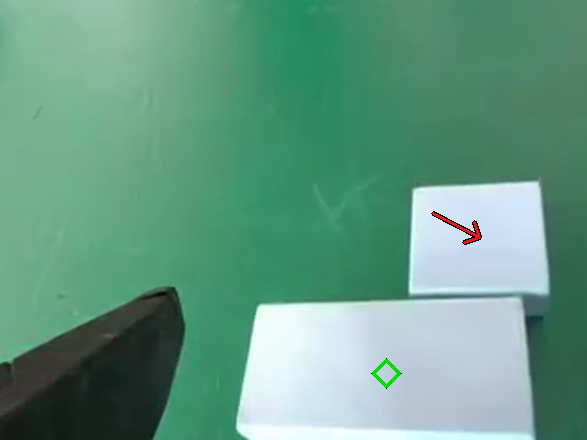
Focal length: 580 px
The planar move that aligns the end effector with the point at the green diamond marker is 2 mm to the left and 13 mm down.
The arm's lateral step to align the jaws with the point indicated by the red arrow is 19 mm to the right.
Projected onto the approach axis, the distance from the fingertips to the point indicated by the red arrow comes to 20 mm.
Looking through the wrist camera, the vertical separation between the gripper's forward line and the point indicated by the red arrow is 7 mm up.
